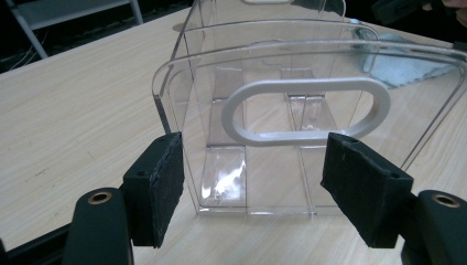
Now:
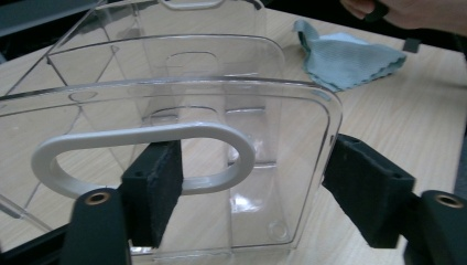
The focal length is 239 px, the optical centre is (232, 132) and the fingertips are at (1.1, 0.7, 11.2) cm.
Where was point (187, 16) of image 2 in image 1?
[262, 11]
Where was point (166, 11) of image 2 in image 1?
[241, 4]
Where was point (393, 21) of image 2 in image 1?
[457, 21]
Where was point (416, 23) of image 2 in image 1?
out of view
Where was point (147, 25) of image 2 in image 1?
[219, 16]
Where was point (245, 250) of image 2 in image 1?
[324, 211]
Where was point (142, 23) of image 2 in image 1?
[216, 14]
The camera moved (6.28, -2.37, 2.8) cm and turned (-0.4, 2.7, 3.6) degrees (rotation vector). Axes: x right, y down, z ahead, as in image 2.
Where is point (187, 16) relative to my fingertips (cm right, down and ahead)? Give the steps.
Match in image 1: (262, 11)
Lens distortion: small
With the camera's turn undone = (262, 11) rotated by (0.4, -2.7, -3.6) degrees = (243, 8)
Shift in x = 243 - 187 = 56 px
Pixels from centre = 243 - 232 = 11 px
Depth = (focal length * move right - pixels from centre * move ahead) / shift = (239 * 6.28 - 11 * 2.8) / 56 = (1500.92 - 30.8) / 56 = 1470.12 / 56 = 26.3 cm
Right of the camera = (x - centre x) * depth / focal length = (187 - 232) * 26.3 / 239 = -5.0 cm
Down from the camera = (y - centre y) * depth / focal length = (16 - 132) * 26.3 / 239 = -12.8 cm
From the fingertips = (right, down, depth) - fingertips = (-5.0, -12.8, 26.3) - (1.1, 0.7, 11.2) = (-6.1, -13.5, 15.1) cm
Would the fingertips close on that exact spot? no
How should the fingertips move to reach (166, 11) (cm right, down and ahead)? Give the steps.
Match in image 1: (241, 4)
Lens distortion: small
With the camera's turn undone = (241, 4) rotated by (0.4, -2.7, -3.6) degrees = (222, 2)
Shift in x = 222 - 166 = 56 px
Pixels from centre = 222 - 232 = -10 px
Depth = (focal length * move right - pixels from centre * move ahead) / shift = (239 * 6.28 - (-10) * 2.8) / 56 = (1500.92 - (-28)) / 56 = 1528.92 / 56 = 27.3 cm
Right of the camera = (x - centre x) * depth / focal length = (166 - 232) * 27.3 / 239 = -7.5 cm
Down from the camera = (y - centre y) * depth / focal length = (11 - 132) * 27.3 / 239 = -13.8 cm
From the fingertips = (right, down, depth) - fingertips = (-7.5, -13.8, 27.3) - (1.1, 0.7, 11.2) = (-8.6, -14.5, 16.1) cm
Would the fingertips close on that exact spot? no
